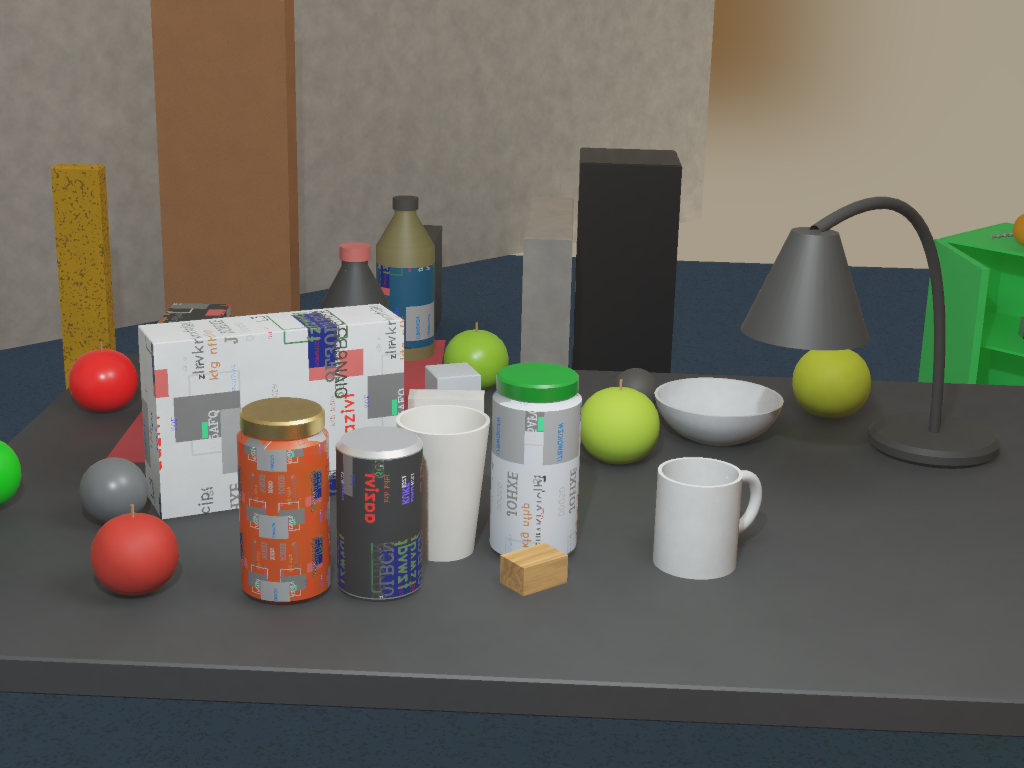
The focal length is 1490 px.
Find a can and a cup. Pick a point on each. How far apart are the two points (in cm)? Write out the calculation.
Can: at (379, 513), depth ≈ 111.0 cm
Cup: at (449, 475), depth ≈ 117.9 cm
Offset across the image ≈ 5.5 cm
Depth offset = 117.9 - 111.0 = 6.9 cm
Total distance = sqrt(offset across the image^2 + depth offset^2) = sqrt(5.5^2 + 6.9^2) = 8.8 cm
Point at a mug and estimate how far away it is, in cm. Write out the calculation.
Pixel: (701, 516)
Edges: (704, 578), (711, 459)
Apparent size = sqrt((711 - 704)^2 + (578 - 459)^2) = 119 px
Actual size ≈ 10.1 cm
Depth = focal length * actual size / apparent size = 1490 * 10.1 / 119 = 126.5 cm
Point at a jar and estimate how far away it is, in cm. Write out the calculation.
Pixel: (284, 500)
Edges: (281, 397), (286, 604)
Apparent size = sqrt((286 - 281)^2 + (604 - 397)^2) = 207 px
Actual size ≈ 15.6 cm
Depth = focal length * actual size / apparent size = 1490 * 15.6 / 207 = 112.3 cm
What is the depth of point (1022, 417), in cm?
160.2
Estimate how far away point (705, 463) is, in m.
1.227
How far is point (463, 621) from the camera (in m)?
1.108
